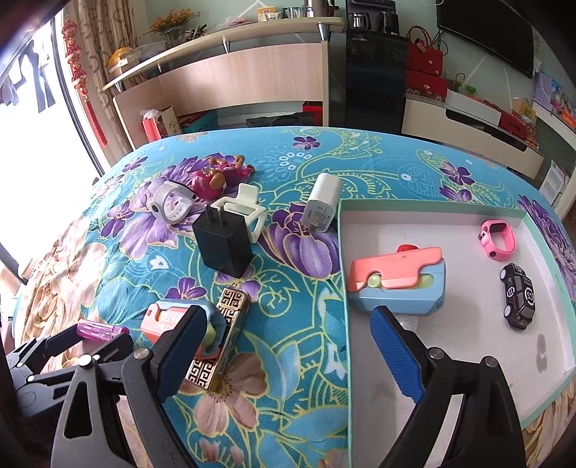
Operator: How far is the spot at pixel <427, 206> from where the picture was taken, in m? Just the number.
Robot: 0.191
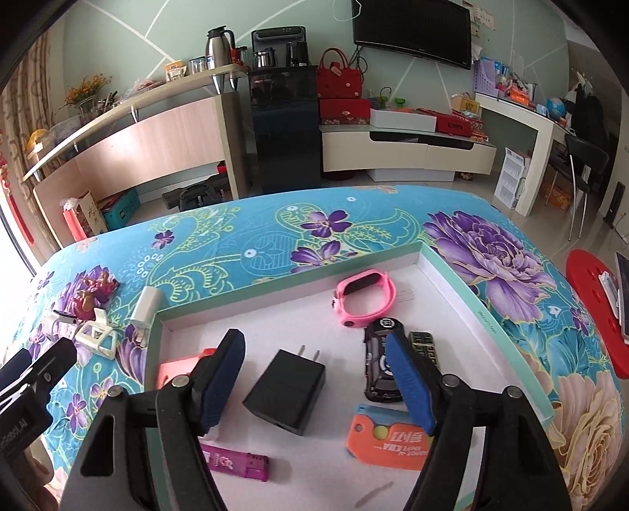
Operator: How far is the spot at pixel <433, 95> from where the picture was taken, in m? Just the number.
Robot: 1.266
